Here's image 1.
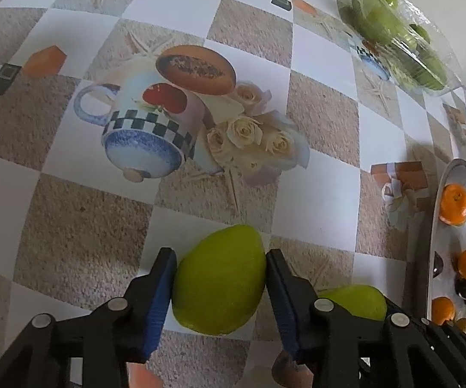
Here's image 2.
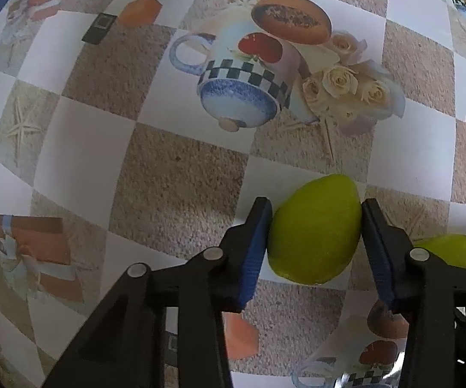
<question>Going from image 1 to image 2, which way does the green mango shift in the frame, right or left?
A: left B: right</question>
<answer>B</answer>
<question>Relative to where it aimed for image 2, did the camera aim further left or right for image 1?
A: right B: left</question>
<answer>A</answer>
